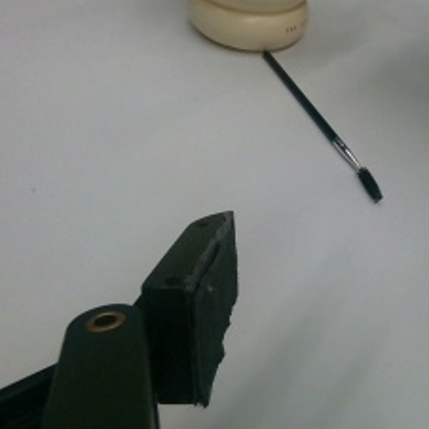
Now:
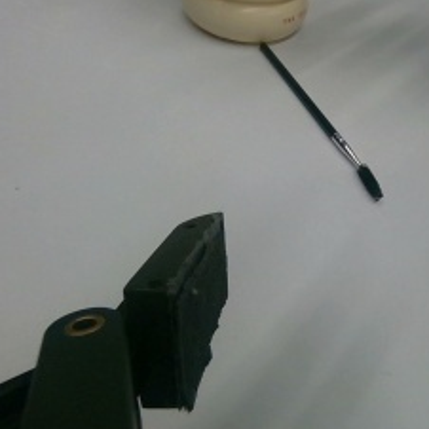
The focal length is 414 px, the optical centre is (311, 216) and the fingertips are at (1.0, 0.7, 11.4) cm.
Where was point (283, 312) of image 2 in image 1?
[288, 309]
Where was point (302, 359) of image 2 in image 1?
[306, 355]
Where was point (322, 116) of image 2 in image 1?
[324, 121]
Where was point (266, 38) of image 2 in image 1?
[269, 47]
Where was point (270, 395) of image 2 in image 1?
[273, 390]
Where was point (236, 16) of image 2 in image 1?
[240, 25]
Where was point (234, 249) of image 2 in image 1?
[240, 248]
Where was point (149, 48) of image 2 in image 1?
[156, 56]
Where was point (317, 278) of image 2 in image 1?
[320, 275]
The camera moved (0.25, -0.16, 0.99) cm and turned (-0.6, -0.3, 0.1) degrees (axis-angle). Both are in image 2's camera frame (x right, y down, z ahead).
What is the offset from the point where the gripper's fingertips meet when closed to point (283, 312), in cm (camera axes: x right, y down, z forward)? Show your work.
Same point in image 1: (288, 309)
Lens distortion: small
With the camera's turn undone = (288, 309) rotated by (0.6, 0.3, -0.1) degrees = (290, 304)
Shift in y = 304 - 312 = -8 px, too small to triangulate
Estimated depth: about 19.5 cm
Right of the camera = (x - centre x) * depth / focal length = (283 - 311) * 19.5 / 414 = -1.3 cm
Down from the camera = (y - centre y) * depth / focal length = (312 - 216) * 19.5 / 414 = 4.5 cm
Offset = (right, down, depth) - fingertips = (-1.3, 4.5, 19.5) - (1.0, 0.7, 11.4) = (-2.3, 3.8, 8.1) cm
Between the fingers? no
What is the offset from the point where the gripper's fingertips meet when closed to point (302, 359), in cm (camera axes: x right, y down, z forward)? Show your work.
Same point in image 1: (306, 355)
Lens distortion: small
With the camera's turn undone = (306, 355) rotated by (0.6, 0.3, -0.1) degrees = (308, 350)
Shift in y = 350 - 359 = -9 px, too small to triangulate
Estimated depth: about 18.3 cm
Right of the camera = (x - centre x) * depth / focal length = (302 - 311) * 18.3 / 414 = -0.4 cm
Down from the camera = (y - centre y) * depth / focal length = (359 - 216) * 18.3 / 414 = 6.3 cm
Offset = (right, down, depth) - fingertips = (-0.4, 6.3, 18.3) - (1.0, 0.7, 11.4) = (-1.4, 5.6, 6.9) cm
Between the fingers? no
